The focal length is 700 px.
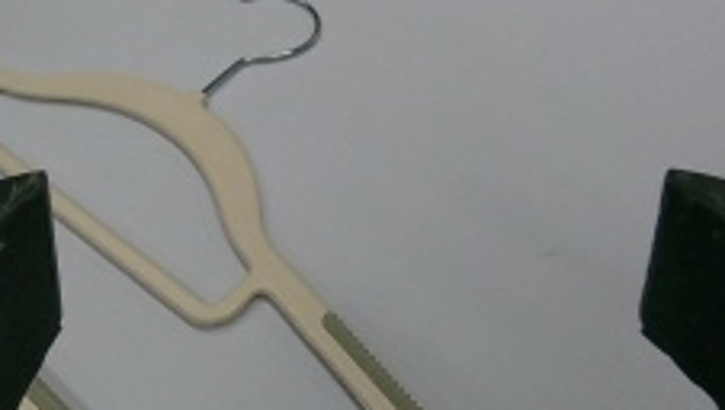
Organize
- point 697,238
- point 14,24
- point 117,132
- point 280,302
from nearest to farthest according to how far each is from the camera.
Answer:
point 697,238
point 280,302
point 117,132
point 14,24

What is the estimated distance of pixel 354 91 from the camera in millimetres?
285

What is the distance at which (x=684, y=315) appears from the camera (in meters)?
0.096

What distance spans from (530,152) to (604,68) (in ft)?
0.205

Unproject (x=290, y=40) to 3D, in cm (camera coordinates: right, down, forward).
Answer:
(-3.2, -7.3, 30.2)

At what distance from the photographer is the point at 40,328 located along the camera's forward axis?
84 millimetres

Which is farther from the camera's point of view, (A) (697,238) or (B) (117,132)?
(B) (117,132)

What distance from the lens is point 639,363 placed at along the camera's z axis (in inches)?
8.67

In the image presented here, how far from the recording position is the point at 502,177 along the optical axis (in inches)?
10.30

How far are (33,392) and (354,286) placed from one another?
0.102 meters

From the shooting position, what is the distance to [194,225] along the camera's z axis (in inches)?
9.41

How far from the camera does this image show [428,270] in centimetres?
23.5

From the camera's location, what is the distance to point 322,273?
231mm

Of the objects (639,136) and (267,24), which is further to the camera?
(267,24)

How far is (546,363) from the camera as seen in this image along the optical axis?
8.57 inches

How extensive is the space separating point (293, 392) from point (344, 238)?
0.057 m

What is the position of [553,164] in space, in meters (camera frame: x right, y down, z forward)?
(0.070, -0.015, 0.267)

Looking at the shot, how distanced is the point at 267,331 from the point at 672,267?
142 mm

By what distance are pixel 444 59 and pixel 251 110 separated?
8.7 cm

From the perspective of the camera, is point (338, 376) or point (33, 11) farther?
point (33, 11)

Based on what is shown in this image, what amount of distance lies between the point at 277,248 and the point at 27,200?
156 millimetres

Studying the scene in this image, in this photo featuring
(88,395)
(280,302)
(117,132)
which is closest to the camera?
(88,395)

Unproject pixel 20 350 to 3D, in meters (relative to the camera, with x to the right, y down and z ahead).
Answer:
(-0.040, 0.017, 0.079)
